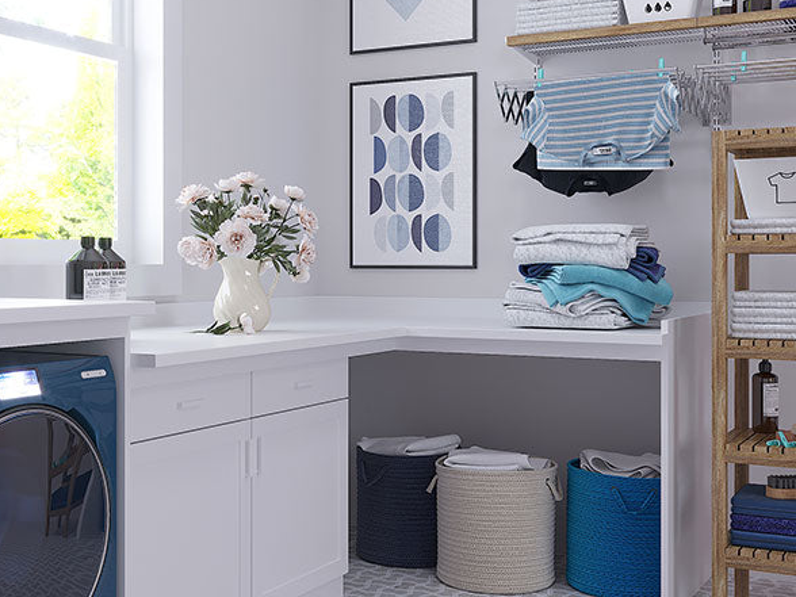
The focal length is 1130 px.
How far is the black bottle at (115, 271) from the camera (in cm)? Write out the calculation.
Edges: (107, 237), (122, 299)
Real span ≈ 15.9 cm
Apparent span = √((122 − 107)² + (299 − 237)²) = 64 px
Depth = focal length × real span ÷ apparent span = 1130 × 15.9 ÷ 64 = 280.7 cm
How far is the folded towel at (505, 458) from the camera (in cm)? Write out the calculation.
Edges: (446, 456), (554, 466)
Real span ≈ 33.8 cm
Apparent span = √((554 − 446)² + (466 − 456)²) = 108 px
Depth = focal length × real span ÷ apparent span = 1130 × 33.8 ÷ 108 = 353.6 cm
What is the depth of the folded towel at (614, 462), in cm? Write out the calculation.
Edges: (578, 461), (660, 468)
Real span ≈ 25.7 cm
Apparent span = √((660 − 578)² + (468 − 461)²) = 82 px
Depth = focal length × real span ÷ apparent span = 1130 × 25.7 ÷ 82 = 354.2 cm
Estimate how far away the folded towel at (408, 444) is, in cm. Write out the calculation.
Edges: (357, 448), (460, 444)
Real span ≈ 34.7 cm
Apparent span = √((460 − 357)² + (448 − 444)²) = 103 px
Depth = focal length × real span ÷ apparent span = 1130 × 34.7 ÷ 103 = 380.7 cm
